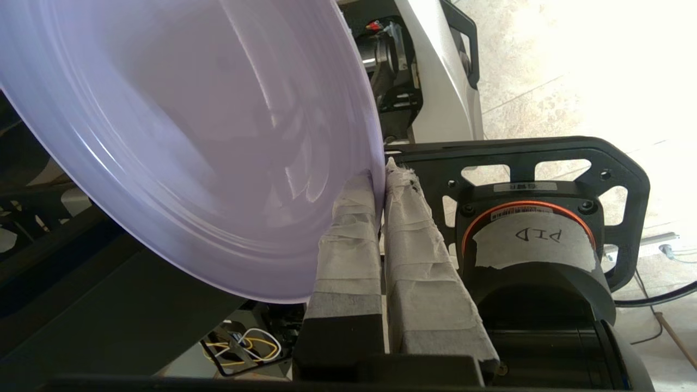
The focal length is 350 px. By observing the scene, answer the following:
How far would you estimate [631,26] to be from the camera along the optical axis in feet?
2.68

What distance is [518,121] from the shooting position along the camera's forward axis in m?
1.03

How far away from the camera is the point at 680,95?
87.6 centimetres

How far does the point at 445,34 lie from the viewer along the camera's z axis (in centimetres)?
75.3

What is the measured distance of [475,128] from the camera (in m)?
0.88

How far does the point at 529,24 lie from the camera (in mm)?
872

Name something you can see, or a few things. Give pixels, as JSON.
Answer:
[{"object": "plate", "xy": [184, 136]}]

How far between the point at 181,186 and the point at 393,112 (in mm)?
770

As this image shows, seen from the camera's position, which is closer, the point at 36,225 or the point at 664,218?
the point at 36,225

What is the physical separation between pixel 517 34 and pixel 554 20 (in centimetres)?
8.5

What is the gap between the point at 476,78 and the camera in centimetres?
82.7

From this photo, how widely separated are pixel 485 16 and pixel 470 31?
175 millimetres

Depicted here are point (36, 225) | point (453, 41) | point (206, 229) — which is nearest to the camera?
point (206, 229)

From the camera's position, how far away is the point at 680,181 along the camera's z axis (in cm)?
101.1

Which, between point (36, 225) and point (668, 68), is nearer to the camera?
point (36, 225)

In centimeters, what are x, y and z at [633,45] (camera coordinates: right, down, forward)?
(70.1, -37.5, 83.9)

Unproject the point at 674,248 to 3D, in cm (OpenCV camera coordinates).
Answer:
(111.4, 16.9, 116.7)

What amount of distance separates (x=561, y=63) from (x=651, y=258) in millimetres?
831
